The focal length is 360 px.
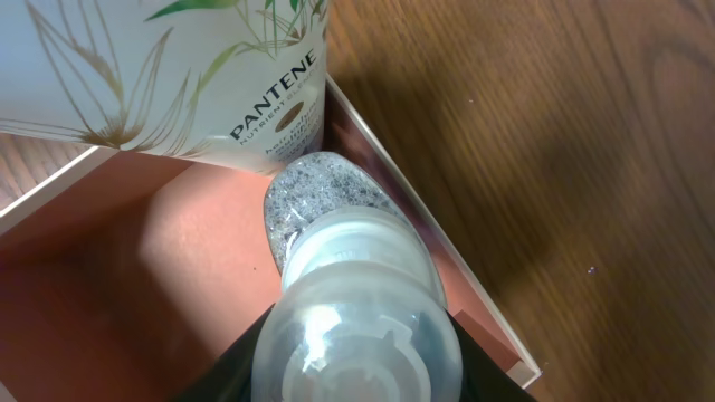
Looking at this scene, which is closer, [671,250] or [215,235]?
[215,235]

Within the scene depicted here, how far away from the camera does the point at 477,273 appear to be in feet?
0.826

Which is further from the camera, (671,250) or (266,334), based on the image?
(671,250)

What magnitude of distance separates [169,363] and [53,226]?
11.4 cm

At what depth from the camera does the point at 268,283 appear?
0.785ft

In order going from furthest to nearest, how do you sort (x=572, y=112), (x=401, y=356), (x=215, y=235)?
(x=572, y=112) → (x=215, y=235) → (x=401, y=356)

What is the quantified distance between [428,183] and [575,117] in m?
0.118

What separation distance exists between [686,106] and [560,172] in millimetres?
109

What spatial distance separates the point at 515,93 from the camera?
0.831ft

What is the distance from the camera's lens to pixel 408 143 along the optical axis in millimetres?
247

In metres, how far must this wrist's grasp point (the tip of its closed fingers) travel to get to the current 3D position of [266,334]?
0.031

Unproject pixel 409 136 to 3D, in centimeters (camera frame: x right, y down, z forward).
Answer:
(3.8, -4.3, 24.7)

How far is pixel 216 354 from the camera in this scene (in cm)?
23.7

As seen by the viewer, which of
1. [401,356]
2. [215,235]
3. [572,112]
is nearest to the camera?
[401,356]

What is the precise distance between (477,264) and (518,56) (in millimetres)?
149

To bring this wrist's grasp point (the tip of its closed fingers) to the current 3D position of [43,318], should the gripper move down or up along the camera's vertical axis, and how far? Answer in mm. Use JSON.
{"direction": "down", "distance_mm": 29}

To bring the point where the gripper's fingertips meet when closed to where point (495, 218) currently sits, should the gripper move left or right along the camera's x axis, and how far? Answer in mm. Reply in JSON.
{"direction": "right", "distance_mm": 99}

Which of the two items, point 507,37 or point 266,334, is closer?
point 266,334

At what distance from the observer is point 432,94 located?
0.249 m

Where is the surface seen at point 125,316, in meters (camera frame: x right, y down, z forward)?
(-0.148, 0.076, 0.233)

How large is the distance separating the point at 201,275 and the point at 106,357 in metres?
0.071

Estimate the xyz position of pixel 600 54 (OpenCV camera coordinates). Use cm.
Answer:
(17.7, -10.5, 25.8)

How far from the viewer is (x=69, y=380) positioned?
187 mm

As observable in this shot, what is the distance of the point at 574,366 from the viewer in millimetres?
258

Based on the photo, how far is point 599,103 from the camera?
0.258 metres

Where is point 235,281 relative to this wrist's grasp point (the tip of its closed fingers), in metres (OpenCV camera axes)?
(-0.078, 0.019, 0.143)

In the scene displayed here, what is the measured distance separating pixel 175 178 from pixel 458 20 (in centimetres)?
21.8
